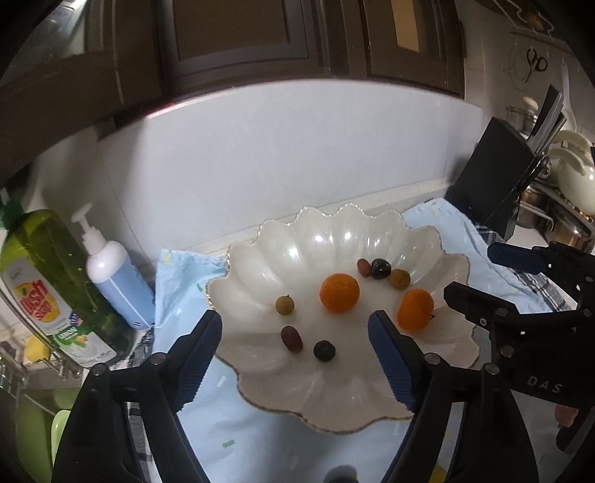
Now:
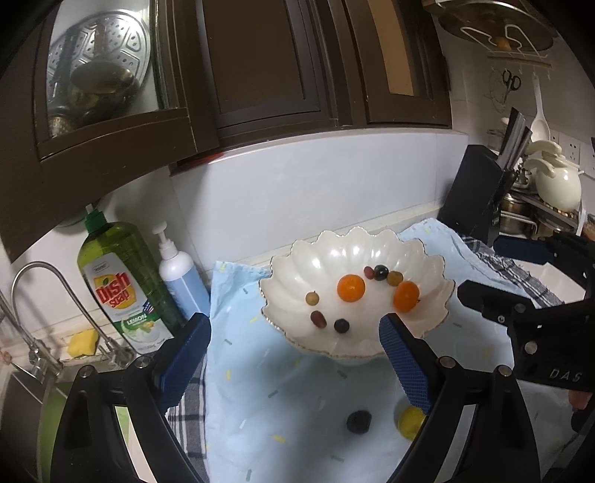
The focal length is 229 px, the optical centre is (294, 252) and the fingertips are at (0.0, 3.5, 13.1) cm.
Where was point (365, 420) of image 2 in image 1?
out of view
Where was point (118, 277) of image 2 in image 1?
[34, 286]
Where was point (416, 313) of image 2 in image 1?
[429, 333]
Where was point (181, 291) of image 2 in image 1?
[114, 295]
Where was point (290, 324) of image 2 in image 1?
[250, 348]
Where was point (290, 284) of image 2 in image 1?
[255, 283]
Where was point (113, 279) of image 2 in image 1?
[31, 289]
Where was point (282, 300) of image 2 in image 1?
[241, 306]
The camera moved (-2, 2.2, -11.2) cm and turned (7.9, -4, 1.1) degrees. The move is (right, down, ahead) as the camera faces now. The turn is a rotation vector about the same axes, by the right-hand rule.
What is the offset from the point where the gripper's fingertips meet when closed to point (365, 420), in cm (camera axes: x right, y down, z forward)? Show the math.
Same point in image 1: out of view, so can't triangulate
Depth ≈ 18.1 cm
Right of the camera ≈ 7.2 cm
Down from the camera ≈ 17.3 cm
From the fingertips = (right, down, depth) − fingertips = (7.2, 17.3, 18.1) − (0.0, 3.5, 13.1) = (7.2, 13.8, 5.0) cm
Would closing now pinch that exact spot? no
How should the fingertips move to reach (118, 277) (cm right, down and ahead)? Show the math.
Same point in image 1: (34, 286)
Lens distortion: too large to triangulate
Depth ≈ 23.3 cm
Right of the camera ≈ -23.2 cm
Down from the camera ≈ 3.3 cm
From the fingertips = (right, down, depth) − fingertips = (-23.2, 3.3, 23.3) − (0.0, 3.5, 13.1) = (-23.2, -0.2, 10.2) cm
Would closing now pinch that exact spot? no
